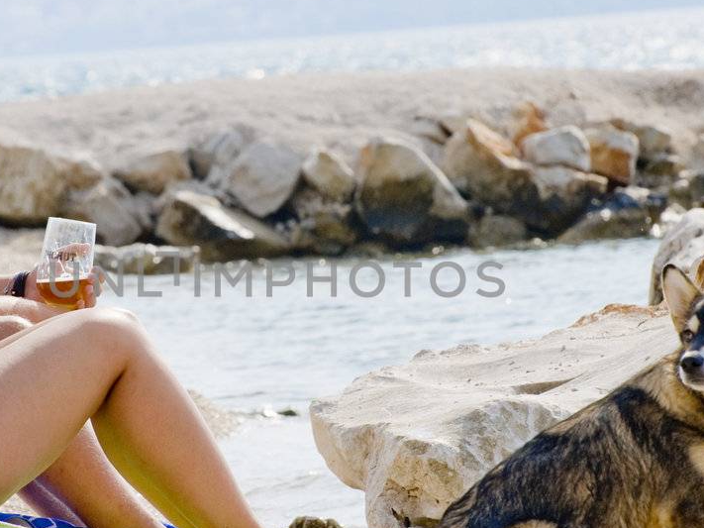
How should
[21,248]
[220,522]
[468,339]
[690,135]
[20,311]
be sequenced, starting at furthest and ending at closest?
[690,135] > [21,248] > [468,339] > [20,311] > [220,522]

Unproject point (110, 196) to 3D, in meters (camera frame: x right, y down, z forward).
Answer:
(-3.06, -0.85, 19.08)

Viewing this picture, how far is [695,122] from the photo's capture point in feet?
79.3

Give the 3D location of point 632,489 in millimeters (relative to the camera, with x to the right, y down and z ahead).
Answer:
(806, 651, 4414)

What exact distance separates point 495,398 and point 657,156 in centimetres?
1572

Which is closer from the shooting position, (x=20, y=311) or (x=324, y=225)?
(x=20, y=311)

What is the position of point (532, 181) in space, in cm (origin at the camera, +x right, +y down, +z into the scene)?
(228, -104, 1939)

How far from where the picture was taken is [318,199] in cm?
1920

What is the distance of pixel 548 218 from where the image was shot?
19.2 meters

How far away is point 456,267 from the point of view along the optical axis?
17.0m

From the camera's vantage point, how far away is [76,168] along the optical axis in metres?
19.4

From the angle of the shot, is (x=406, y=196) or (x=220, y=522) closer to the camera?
(x=220, y=522)

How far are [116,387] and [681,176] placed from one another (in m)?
17.4

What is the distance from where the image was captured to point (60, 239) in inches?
187

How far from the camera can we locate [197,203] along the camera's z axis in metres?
18.6

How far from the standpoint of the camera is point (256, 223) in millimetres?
18937

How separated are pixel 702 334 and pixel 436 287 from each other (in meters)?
11.1

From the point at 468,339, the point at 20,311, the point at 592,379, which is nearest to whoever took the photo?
the point at 20,311

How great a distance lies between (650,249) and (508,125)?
18.0 ft

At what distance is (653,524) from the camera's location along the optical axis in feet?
14.6

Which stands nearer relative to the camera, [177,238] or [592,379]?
[592,379]

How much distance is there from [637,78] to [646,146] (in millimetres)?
4513

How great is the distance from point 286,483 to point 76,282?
3334 mm
